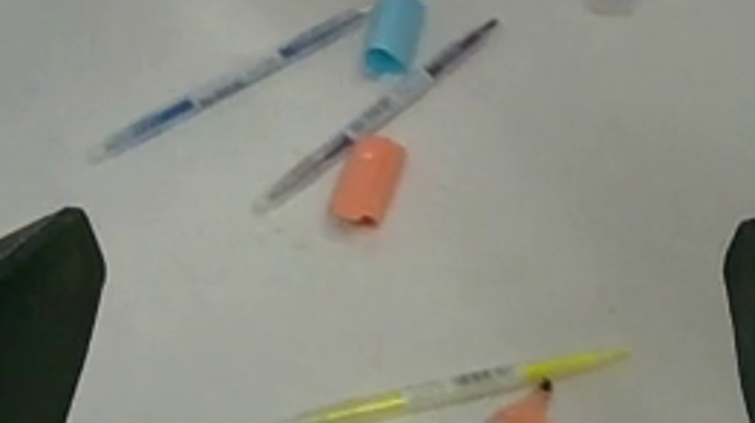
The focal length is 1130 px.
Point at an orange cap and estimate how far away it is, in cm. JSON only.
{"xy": [373, 171], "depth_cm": 50.2}
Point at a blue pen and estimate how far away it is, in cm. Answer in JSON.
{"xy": [321, 35], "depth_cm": 56.1}
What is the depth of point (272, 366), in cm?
47.8
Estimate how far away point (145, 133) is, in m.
0.545
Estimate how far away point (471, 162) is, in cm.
51.6
